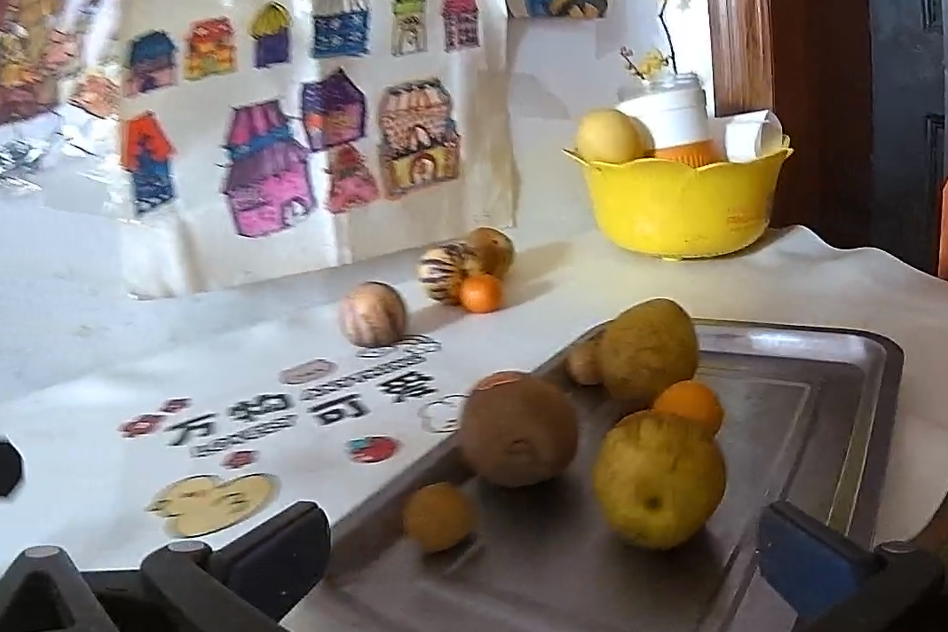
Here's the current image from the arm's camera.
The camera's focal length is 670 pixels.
Cropping away the half of the image without the yellow bowl at (656, 207), which half would be kept, left or right? Answer: right
To spot the yellow bowl at (656, 207) near the end of an edge-to-edge sweep of the photo, should the sweep begin at the right or left edge? Answer: left
